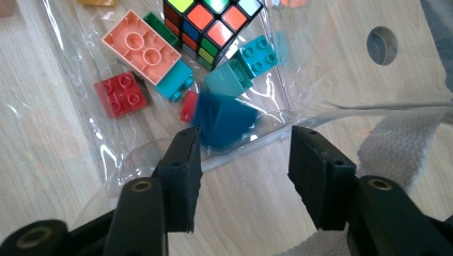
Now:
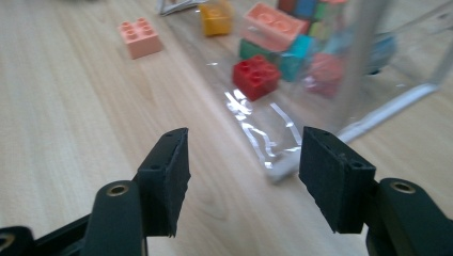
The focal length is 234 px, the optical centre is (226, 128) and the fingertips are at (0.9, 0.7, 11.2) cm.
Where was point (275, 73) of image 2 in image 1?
[137, 102]
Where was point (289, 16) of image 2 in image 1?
[164, 43]
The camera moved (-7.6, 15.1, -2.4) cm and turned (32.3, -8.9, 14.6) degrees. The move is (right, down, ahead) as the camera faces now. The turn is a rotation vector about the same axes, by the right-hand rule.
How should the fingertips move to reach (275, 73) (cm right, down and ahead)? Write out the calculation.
In image 1: (137, 102)
Lens distortion: small
With the camera's turn undone = (137, 102) rotated by (-32.3, 8.9, -14.6) degrees = (183, 260)
Parallax in y = 260 - 73 = 187 px
Pixels from centre = 260 - 128 = 132 px
Depth = (focal length * move down - pixels from centre * move ahead) / parallax = (234 * 15.1 - 132 * (-2.4)) / 187 = (3533.4 - (-316.8)) / 187 = 3850.2 / 187 = 20.6 cm
Right of the camera = (x - centre x) * depth / focal length = (275 - 226) * 20.6 / 234 = 4.3 cm
Down from the camera = (y - centre y) * depth / focal length = (73 - 128) * 20.6 / 234 = -4.8 cm
From the fingertips = (right, down, depth) - fingertips = (4.3, -4.8, 20.6) - (0.9, 0.7, 11.2) = (3.4, -5.5, 9.4) cm
If I closed now, would that point be between the fingertips? no
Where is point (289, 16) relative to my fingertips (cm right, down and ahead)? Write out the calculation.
In image 1: (164, 43)
Lens distortion: small
With the camera's turn undone = (164, 43) rotated by (-32.3, 8.9, -14.6) degrees = (202, 191)
Parallax in y = 191 - 16 = 175 px
Pixels from centre = 191 - 128 = 63 px
Depth = (focal length * move down - pixels from centre * move ahead) / parallax = (234 * 15.1 - 63 * (-2.4)) / 175 = (3533.4 - (-151.2)) / 175 = 3684.6 / 175 = 21.1 cm
Right of the camera = (x - centre x) * depth / focal length = (289 - 226) * 21.1 / 234 = 5.7 cm
Down from the camera = (y - centre y) * depth / focal length = (16 - 128) * 21.1 / 234 = -10.1 cm
From the fingertips = (right, down, depth) - fingertips = (5.7, -10.1, 21.1) - (0.9, 0.7, 11.2) = (4.8, -10.8, 9.9) cm
If I closed now, would that point be between the fingertips? no
